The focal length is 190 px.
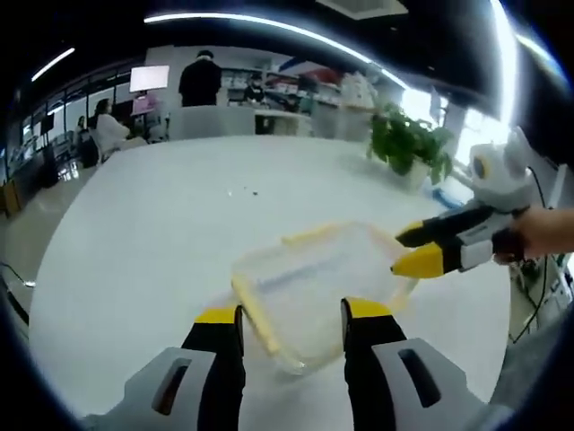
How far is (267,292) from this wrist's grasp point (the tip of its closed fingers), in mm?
92

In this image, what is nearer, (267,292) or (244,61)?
(267,292)

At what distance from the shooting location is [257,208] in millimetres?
366

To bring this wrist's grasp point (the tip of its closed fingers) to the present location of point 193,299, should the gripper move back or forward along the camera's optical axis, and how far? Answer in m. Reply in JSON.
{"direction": "forward", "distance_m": 0.061}

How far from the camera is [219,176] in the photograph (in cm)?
46.9

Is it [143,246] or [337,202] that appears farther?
[337,202]

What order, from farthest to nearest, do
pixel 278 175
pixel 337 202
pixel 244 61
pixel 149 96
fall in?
pixel 244 61 > pixel 149 96 > pixel 278 175 > pixel 337 202

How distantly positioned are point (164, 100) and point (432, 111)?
13.349 ft

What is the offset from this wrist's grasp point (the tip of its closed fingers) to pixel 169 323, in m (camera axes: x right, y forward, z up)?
(-0.132, 0.027, -0.066)

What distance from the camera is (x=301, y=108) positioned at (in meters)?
3.996

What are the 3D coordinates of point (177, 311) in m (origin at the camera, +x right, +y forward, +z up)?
(-0.130, 0.167, -0.106)

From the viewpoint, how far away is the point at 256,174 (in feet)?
1.666

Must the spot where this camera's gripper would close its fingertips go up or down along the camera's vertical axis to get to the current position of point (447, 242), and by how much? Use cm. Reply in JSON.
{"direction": "up", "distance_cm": 2.7}

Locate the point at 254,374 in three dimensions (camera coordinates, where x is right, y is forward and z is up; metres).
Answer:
(-0.035, 0.129, -0.147)

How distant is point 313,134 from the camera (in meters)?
2.734

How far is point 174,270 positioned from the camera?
21.2 cm

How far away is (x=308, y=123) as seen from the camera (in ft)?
8.880

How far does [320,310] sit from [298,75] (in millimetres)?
4979

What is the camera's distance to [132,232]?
249mm

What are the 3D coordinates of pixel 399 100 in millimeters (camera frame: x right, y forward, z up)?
(2781, 3682, 3017)

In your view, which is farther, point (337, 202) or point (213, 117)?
point (213, 117)

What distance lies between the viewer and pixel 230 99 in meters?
3.693

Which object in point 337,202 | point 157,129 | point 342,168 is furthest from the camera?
point 157,129

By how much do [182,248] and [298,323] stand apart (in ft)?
0.642

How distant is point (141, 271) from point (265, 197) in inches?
11.33

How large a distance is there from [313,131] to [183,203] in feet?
8.959

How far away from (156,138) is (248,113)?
9.500ft
